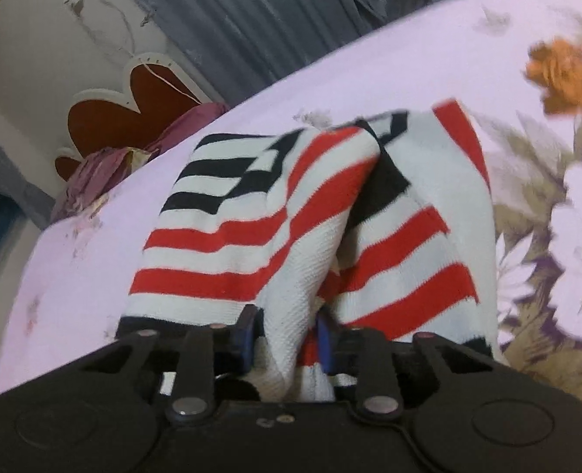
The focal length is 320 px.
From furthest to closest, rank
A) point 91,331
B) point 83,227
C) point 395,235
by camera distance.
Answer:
point 83,227
point 91,331
point 395,235

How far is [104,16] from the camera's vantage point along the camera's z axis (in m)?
1.168

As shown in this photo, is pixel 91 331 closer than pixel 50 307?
Yes

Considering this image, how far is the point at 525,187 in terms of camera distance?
0.149 meters

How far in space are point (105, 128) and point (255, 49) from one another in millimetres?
1068

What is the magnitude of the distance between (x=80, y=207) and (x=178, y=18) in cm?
100.4

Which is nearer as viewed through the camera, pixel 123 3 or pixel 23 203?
pixel 123 3

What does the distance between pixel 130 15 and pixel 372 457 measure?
1.800 metres

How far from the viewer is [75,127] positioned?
66.04 inches

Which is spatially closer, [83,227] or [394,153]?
[394,153]

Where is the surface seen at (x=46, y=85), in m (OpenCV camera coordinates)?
(-1.560, -0.965, 1.456)

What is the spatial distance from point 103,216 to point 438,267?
60.8 cm

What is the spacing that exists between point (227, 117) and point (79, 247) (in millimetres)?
400

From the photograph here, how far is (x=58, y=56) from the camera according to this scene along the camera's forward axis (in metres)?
1.311

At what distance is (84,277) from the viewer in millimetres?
461

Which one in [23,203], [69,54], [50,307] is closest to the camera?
[50,307]

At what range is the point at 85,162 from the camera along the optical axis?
5.123 ft

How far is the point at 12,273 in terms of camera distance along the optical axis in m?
1.618

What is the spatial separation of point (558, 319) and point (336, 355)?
110 millimetres

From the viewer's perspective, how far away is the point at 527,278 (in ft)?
0.419

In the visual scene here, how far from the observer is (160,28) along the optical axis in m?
1.187

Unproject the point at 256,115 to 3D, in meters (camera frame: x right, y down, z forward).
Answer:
(-0.044, -0.155, 0.392)

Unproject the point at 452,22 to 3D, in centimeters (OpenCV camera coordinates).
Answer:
(17.8, -23.5, 26.6)
